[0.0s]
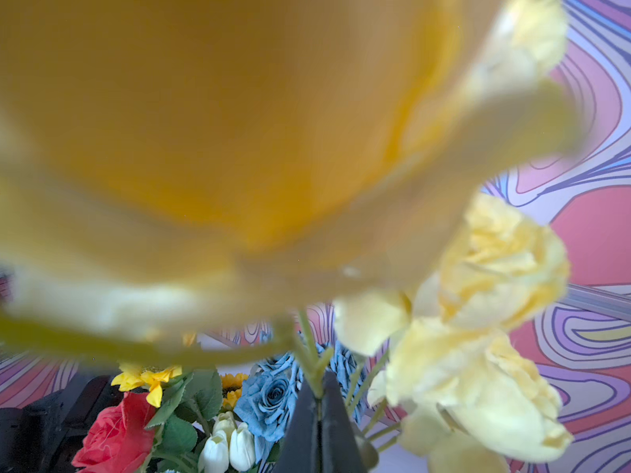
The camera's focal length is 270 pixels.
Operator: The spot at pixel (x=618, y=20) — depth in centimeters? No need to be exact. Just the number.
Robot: 35
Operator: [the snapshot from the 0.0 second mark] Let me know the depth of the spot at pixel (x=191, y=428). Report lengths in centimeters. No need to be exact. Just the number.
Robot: 32
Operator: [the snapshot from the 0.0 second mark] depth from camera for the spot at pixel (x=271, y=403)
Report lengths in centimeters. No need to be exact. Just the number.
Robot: 33
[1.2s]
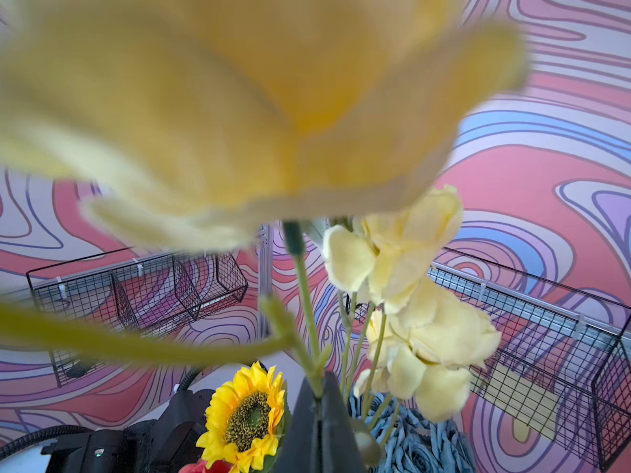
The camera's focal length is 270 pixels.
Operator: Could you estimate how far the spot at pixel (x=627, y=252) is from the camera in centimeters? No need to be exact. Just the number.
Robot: 37
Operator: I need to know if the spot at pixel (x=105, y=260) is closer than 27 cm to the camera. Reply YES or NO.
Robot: NO
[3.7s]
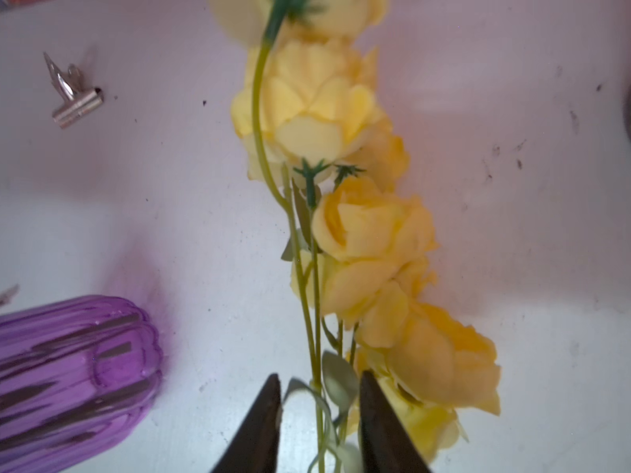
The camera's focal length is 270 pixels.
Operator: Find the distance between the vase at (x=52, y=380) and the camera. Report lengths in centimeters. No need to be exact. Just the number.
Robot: 16
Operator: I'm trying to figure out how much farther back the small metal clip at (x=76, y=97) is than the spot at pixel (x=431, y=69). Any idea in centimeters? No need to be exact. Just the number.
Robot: 11
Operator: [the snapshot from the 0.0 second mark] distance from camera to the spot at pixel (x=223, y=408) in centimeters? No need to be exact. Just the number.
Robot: 36
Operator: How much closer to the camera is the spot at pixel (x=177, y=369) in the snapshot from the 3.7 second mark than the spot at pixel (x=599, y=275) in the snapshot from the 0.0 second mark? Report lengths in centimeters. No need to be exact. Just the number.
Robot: 25
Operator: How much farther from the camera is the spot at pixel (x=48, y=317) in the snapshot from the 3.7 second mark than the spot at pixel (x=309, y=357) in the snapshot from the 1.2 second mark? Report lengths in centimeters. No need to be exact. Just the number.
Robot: 10
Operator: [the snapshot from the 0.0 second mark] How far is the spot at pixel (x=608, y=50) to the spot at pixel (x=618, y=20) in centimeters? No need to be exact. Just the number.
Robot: 3
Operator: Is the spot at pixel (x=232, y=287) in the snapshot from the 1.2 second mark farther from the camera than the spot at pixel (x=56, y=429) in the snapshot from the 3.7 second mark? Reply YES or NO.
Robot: YES
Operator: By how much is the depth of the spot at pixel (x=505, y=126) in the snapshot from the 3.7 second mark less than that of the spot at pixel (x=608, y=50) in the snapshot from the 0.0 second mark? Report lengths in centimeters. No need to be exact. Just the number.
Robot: 20
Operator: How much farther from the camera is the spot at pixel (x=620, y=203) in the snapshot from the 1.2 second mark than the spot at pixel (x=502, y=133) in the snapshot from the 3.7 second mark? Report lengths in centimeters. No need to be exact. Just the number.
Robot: 21
